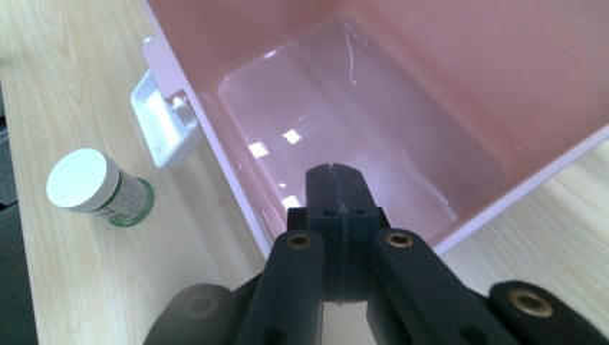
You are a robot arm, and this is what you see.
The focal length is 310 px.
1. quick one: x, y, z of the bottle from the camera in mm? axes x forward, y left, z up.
(190, 130, -10)
